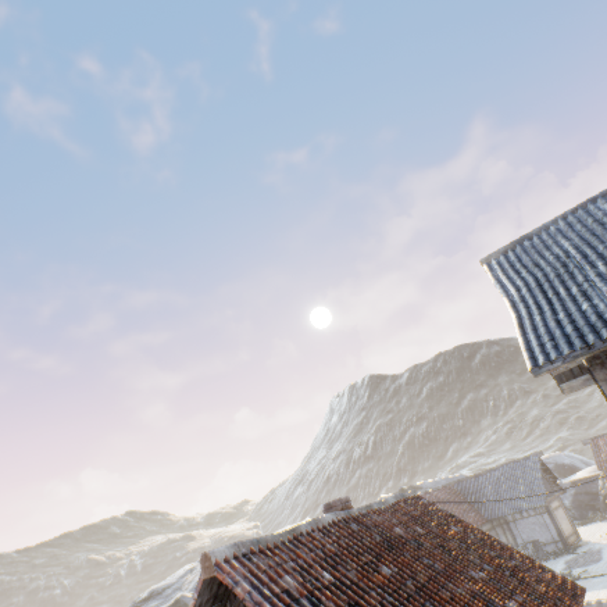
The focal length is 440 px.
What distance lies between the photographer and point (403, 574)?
7.50 metres

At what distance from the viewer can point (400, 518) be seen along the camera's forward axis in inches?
397

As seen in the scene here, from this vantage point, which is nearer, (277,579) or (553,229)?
(277,579)

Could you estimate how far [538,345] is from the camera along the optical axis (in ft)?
22.8

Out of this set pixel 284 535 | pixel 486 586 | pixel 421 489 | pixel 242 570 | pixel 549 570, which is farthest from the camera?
pixel 421 489

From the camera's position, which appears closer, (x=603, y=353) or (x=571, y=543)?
(x=603, y=353)

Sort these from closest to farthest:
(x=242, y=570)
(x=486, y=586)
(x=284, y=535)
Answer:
(x=242, y=570), (x=284, y=535), (x=486, y=586)

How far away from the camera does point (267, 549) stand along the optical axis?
6.95 m

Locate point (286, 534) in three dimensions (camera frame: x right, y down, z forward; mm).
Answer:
(-286, 3996, 7512)

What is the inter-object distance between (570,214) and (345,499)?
789 cm

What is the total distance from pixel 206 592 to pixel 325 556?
208 cm

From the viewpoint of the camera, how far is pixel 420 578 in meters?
7.63

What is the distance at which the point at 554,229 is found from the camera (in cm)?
913

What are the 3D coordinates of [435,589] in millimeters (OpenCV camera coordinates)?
(2239, 4874, 7336)

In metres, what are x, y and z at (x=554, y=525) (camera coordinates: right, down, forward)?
(16.54, 14.70, 28.55)

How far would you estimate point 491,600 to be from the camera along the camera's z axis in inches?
300

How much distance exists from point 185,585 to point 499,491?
2740cm

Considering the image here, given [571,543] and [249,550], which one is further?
[571,543]

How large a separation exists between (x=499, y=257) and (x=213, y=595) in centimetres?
846

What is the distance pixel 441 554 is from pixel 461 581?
0.83 meters

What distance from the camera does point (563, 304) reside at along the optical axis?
7.39 m

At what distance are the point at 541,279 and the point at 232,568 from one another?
7.19 metres

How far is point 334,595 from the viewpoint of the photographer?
6.35m
